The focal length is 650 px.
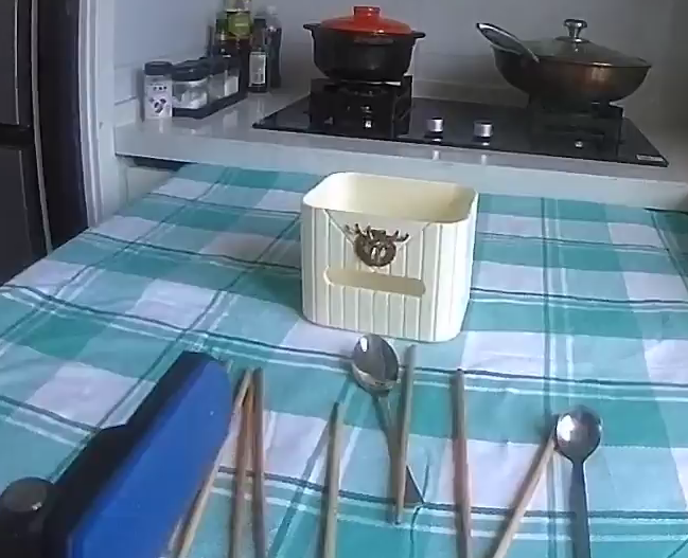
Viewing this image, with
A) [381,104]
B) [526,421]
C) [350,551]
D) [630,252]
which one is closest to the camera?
[350,551]

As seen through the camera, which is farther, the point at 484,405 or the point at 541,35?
the point at 541,35

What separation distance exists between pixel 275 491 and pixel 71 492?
1.252 feet

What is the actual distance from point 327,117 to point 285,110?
0.101 metres

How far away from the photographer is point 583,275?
76.6cm

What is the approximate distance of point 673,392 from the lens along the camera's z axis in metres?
0.537

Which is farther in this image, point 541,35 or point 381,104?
point 541,35

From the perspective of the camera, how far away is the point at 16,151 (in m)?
1.168

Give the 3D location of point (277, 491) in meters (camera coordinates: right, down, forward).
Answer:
(-0.052, 0.152, 0.448)

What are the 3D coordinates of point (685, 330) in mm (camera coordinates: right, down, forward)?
(360, 67, 632)

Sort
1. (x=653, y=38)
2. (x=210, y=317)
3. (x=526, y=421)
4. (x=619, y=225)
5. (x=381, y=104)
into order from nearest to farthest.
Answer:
1. (x=526, y=421)
2. (x=210, y=317)
3. (x=619, y=225)
4. (x=381, y=104)
5. (x=653, y=38)

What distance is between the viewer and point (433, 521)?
1.386 feet

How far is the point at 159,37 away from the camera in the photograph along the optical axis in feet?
4.092

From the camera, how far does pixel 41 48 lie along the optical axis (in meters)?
1.061

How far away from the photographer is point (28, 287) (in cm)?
70.2

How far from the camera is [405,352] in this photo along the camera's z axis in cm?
62.3

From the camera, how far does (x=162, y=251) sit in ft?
2.675

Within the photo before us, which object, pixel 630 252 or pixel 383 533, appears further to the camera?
pixel 630 252

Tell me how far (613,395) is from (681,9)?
1207 mm

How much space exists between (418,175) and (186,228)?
1.267ft

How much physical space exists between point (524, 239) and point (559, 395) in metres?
0.369

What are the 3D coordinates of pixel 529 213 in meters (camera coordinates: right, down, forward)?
(0.281, -0.098, 0.961)

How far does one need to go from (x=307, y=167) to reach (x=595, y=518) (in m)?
0.795
